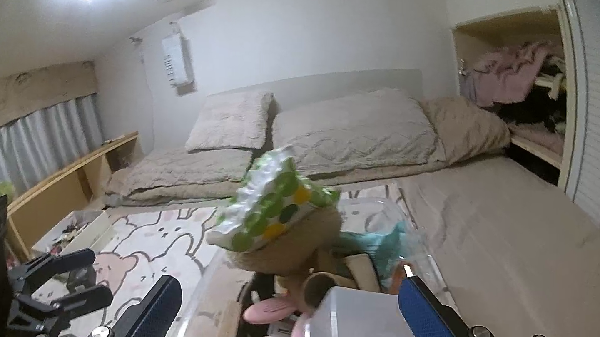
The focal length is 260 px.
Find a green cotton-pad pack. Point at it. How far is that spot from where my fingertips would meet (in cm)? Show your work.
Where the fingertips would meet: at (294, 275), depth ~ 12.9 cm
Green cotton-pad pack: at (276, 196), depth ~ 25.5 cm
Forward = object depth - fingertip depth = 25.5 - 12.9 = 12.6 cm
Right of the fingertips ~ -1.7 cm
Down from the fingertips ~ -4.4 cm
Distance = sqrt(forward**2 + right**2 + down**2) = sqrt(12.6**2 + (-1.7)**2 + (-4.4)**2) = 13.5 cm
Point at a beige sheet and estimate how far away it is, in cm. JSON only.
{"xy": [484, 209], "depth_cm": 57.8}
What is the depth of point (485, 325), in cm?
31.0
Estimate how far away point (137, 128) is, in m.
1.385
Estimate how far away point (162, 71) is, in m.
1.204
